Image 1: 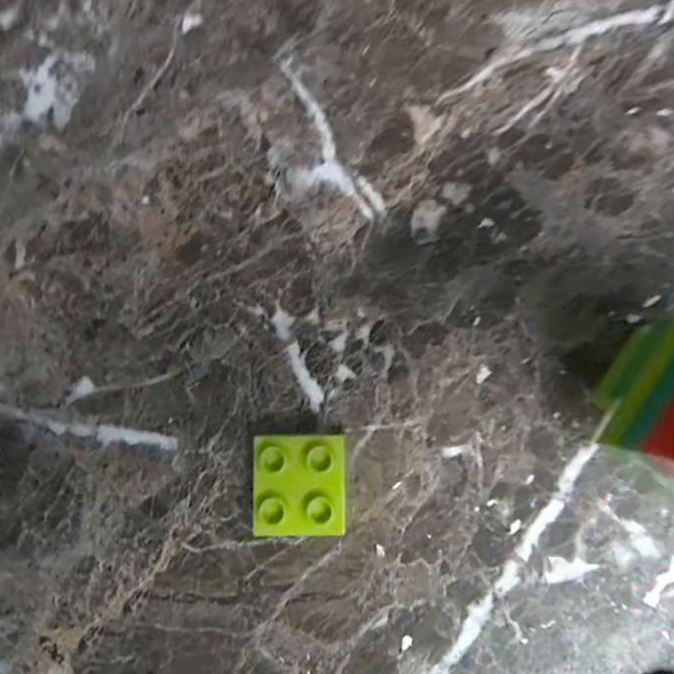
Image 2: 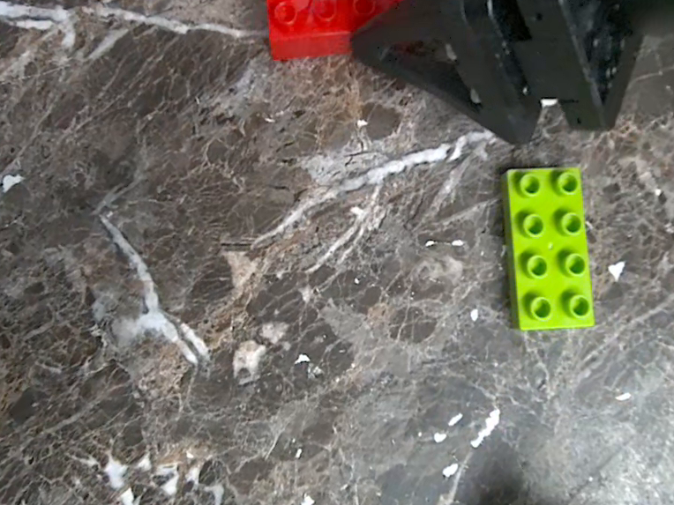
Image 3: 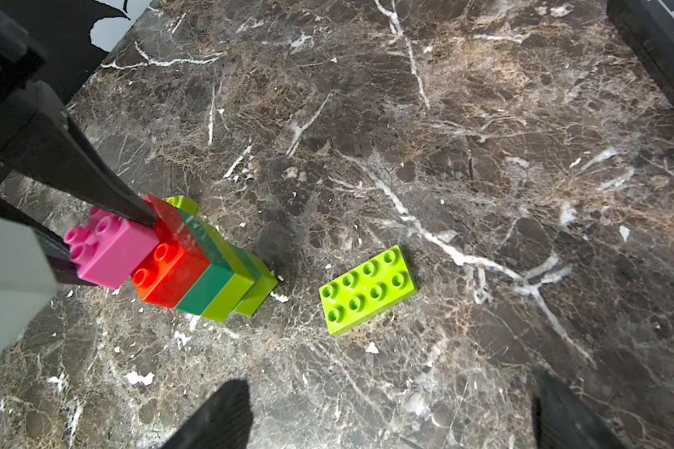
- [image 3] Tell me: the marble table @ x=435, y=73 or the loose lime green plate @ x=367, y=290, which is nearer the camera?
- The loose lime green plate.
